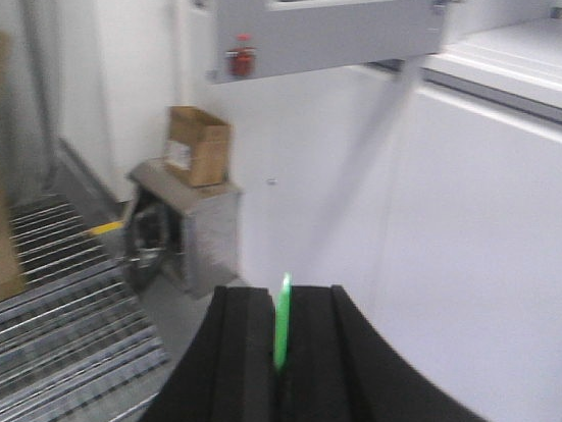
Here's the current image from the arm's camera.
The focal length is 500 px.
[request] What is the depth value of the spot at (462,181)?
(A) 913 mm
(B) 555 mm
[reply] (A) 913 mm
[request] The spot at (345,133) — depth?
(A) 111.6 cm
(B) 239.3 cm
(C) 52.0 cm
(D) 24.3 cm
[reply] (A) 111.6 cm
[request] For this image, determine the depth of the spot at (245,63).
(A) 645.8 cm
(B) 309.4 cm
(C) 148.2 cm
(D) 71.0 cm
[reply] (D) 71.0 cm
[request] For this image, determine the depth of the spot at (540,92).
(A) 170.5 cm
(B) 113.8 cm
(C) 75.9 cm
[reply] (C) 75.9 cm
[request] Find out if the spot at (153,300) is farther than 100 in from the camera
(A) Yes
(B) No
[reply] (B) No
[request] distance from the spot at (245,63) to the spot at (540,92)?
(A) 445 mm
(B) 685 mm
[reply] (A) 445 mm
